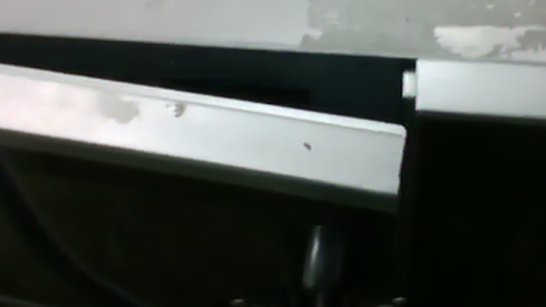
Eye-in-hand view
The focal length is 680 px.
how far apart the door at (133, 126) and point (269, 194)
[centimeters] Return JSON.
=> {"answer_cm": 5.2}
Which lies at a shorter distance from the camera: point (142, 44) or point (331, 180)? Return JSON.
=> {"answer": "point (331, 180)"}
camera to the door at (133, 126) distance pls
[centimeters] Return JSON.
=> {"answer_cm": 23.7}
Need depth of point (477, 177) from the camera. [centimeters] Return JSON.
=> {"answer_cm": 26.2}
